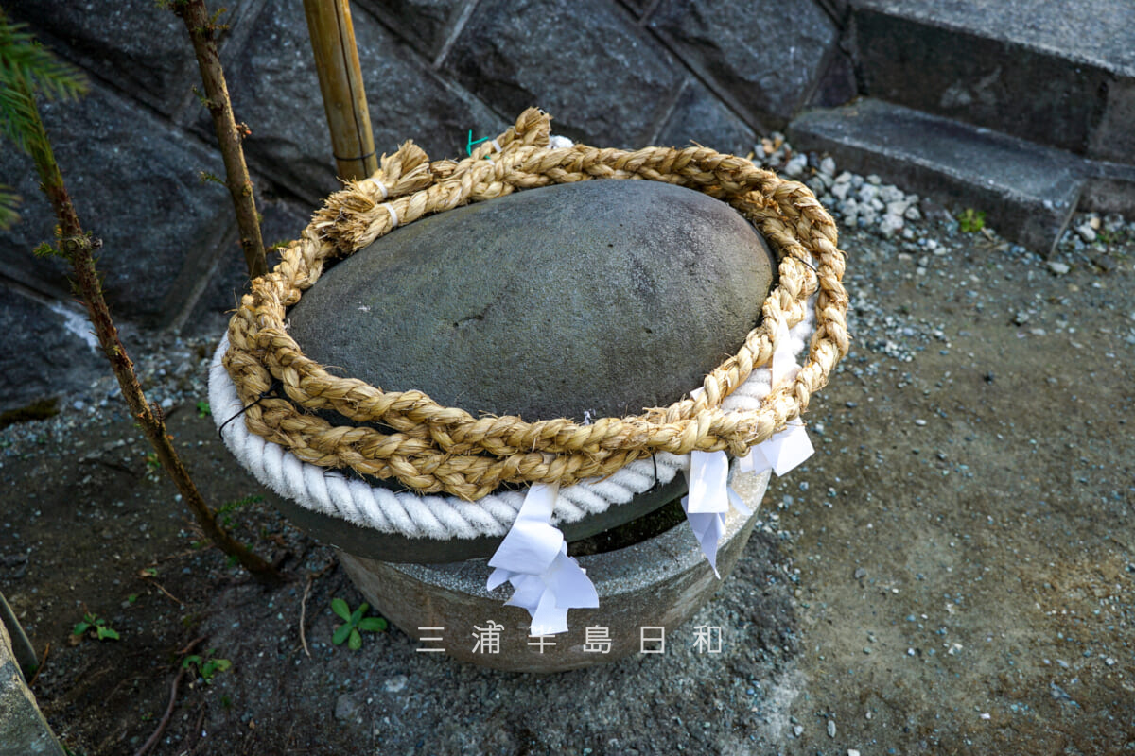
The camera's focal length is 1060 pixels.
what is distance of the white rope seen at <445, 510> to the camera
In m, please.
1.012

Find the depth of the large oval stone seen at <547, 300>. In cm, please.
108.9

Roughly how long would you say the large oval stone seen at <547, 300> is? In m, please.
0.504

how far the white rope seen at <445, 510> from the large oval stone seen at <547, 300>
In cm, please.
24.1

